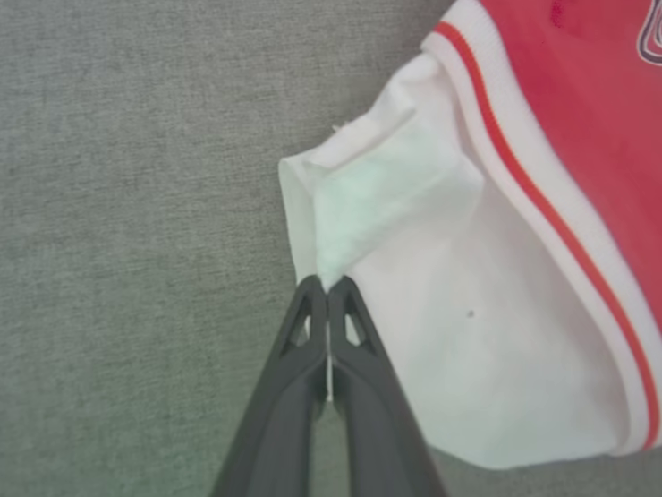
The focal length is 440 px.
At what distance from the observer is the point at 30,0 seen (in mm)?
139

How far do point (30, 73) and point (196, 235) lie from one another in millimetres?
75

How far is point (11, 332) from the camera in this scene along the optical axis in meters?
0.119

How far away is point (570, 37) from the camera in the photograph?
16.2 cm

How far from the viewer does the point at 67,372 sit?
0.392ft

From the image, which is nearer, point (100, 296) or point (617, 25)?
point (100, 296)

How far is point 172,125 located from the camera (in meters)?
0.136

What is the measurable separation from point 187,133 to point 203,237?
0.034 meters

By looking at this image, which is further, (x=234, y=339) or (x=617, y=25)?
(x=617, y=25)

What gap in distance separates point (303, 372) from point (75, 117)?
4.43 inches

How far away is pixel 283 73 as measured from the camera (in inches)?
5.84

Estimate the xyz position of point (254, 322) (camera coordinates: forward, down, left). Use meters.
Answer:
(0.133, 0.022, 0.023)

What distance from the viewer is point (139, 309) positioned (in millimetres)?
126

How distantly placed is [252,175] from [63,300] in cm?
6.4

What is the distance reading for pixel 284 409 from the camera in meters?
0.067

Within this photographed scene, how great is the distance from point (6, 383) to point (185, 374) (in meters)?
0.046

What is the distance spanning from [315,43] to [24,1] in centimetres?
9.9

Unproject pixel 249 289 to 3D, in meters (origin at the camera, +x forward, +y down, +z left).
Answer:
(0.134, 0.012, 0.025)

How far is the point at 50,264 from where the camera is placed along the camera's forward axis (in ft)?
0.403

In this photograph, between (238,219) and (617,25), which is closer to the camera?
(238,219)

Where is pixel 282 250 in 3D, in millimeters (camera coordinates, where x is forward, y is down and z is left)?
(138, 0, 15)
